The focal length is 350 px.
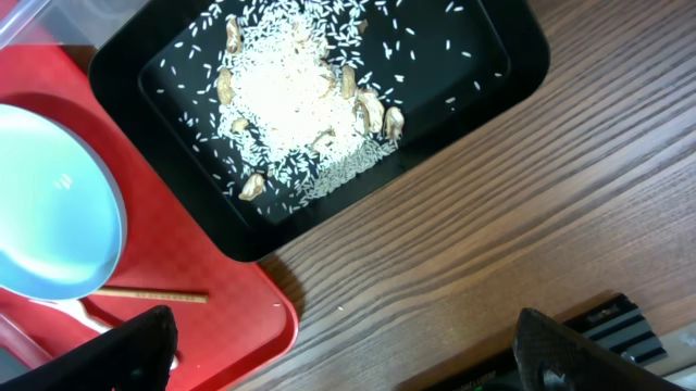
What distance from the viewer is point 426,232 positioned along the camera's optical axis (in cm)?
30.3

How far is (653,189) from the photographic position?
10.74 inches

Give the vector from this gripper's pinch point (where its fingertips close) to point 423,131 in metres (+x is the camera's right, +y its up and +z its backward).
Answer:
(0.061, 0.083, -0.178)

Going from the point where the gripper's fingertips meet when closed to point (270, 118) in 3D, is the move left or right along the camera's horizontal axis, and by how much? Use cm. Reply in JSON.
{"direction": "left", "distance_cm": 5.9}

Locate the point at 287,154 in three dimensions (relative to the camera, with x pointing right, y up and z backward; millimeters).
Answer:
(-47, 33, -289)

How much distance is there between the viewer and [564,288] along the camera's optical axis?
0.306 meters

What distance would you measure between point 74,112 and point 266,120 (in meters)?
0.169

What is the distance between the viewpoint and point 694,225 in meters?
0.278

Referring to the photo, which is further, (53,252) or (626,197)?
(53,252)

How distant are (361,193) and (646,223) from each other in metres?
0.233

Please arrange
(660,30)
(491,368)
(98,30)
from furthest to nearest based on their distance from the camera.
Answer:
(491,368) → (98,30) → (660,30)

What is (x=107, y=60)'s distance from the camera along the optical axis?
24.7 cm

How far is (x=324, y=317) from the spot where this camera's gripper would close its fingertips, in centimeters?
26.1

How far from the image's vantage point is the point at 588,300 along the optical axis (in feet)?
1.009

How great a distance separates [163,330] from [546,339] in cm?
9.2

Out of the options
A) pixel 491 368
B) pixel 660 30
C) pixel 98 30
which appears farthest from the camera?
pixel 491 368

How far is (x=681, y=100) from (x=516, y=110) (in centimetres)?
11.4

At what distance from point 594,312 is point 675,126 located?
16.4cm

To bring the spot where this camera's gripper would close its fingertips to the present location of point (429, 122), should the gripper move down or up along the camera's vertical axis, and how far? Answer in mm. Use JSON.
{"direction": "up", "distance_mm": 91}

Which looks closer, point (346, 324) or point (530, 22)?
point (530, 22)

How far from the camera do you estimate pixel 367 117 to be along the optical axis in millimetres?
269

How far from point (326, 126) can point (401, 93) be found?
2.45 inches

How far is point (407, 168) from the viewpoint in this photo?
0.254 metres

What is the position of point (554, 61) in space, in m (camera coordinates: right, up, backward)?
(0.150, 0.096, -0.251)

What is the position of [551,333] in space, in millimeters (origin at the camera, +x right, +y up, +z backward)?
(47, -31, -79)

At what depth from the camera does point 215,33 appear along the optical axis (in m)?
0.265
